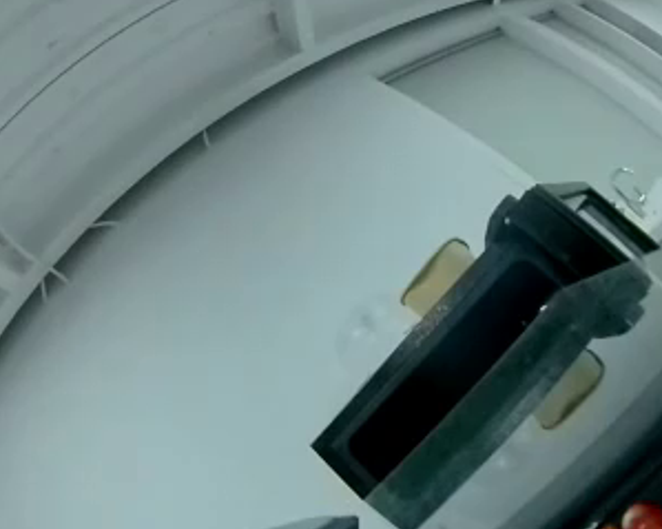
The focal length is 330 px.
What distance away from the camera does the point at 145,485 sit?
101.2cm

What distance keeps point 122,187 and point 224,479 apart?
145.2 cm

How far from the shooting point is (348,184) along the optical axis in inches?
59.16

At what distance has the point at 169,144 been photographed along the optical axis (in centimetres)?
171.5

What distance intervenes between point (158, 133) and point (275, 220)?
852 mm

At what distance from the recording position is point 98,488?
1.04m

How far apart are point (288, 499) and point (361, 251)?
36.48 inches

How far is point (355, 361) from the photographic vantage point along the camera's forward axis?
97.5 centimetres

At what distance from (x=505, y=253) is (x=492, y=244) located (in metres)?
0.02

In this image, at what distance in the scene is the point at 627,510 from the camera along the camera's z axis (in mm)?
287

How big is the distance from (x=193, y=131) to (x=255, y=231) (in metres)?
0.76

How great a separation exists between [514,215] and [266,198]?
1344 millimetres

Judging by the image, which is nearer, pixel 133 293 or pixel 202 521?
pixel 202 521

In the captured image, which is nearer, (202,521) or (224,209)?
(202,521)

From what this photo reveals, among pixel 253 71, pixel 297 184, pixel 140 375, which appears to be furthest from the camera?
pixel 253 71

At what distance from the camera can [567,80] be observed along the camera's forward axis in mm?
2135

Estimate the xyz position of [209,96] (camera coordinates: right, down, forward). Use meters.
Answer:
(-0.655, -0.906, 1.782)

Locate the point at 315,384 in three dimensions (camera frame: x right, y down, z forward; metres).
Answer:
(-0.060, 0.393, 1.070)

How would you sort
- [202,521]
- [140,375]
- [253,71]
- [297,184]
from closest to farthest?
[202,521], [140,375], [297,184], [253,71]

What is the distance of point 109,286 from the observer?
1.49m

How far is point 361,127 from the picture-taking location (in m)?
1.71

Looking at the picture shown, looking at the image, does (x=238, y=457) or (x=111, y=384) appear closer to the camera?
(x=238, y=457)

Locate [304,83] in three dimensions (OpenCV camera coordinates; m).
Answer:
(-0.179, -1.078, 1.990)
